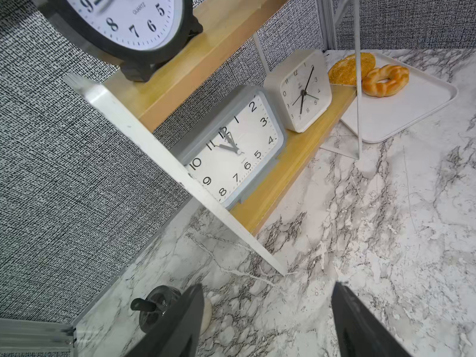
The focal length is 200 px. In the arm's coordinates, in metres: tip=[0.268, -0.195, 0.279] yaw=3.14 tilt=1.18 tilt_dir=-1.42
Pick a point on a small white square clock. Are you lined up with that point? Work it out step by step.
Small white square clock: at (297, 86)
Spot straight below the gripper: (331, 333)
Offset right in the image ≈ 0.035 m (as if seen from straight overhead; perspective puts the point's pixel left of the landing spot)
Offset up in the image ≈ 0.250 m
Image right, in the arm's axes = (cos(yaw), sin(yaw)) = (cos(3.14), sin(3.14)) = (-1.000, 0.002)
Image up, in the arm's axes = (-sin(yaw), cos(yaw)) = (-0.002, -1.000)
Move = offset right · image right + offset up · image up = 0.035 · (-1.000, 0.002) + 0.250 · (-0.002, -1.000) = (-0.036, -0.250) m
Goal = tip + move = (0.268, -0.195) + (-0.036, -0.250) = (0.232, -0.445) m
Length of the move = √((-0.036)² + (-0.250)²) = 0.253 m
Lined up (within 0.02 m)? 0.253 ≥ 0.02, so no
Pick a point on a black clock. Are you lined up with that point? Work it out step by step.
Black clock: at (135, 34)
Spot straight below the gripper: (331, 333)
Offset right in the image ≈ -0.079 m
Offset up in the image ≈ 0.171 m
Image right, in the arm's axes = (cos(yaw), sin(yaw)) = (cos(3.14), sin(3.14)) = (-1.000, 0.002)
Image up, in the arm's axes = (-sin(yaw), cos(yaw)) = (-0.002, -1.000)
Move = offset right · image right + offset up · image up = -0.079 · (-1.000, 0.002) + 0.171 · (-0.002, -1.000) = (0.079, -0.171) m
Goal = tip + move = (0.268, -0.195) + (0.079, -0.171) = (0.347, -0.366) m
Length of the move = √(0.079² + (-0.171)²) = 0.188 m
Lined up (within 0.02 m)? 0.188 ≥ 0.02, so no
